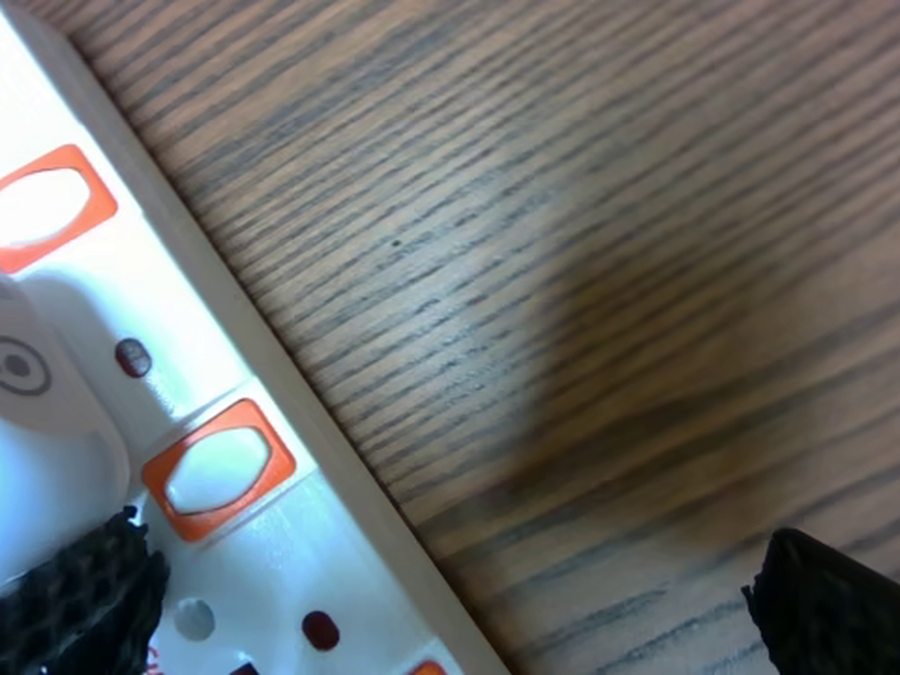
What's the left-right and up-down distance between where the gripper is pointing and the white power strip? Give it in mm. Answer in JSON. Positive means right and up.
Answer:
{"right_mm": -75, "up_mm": 53}
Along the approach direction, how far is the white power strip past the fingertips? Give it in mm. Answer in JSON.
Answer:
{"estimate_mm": 31}
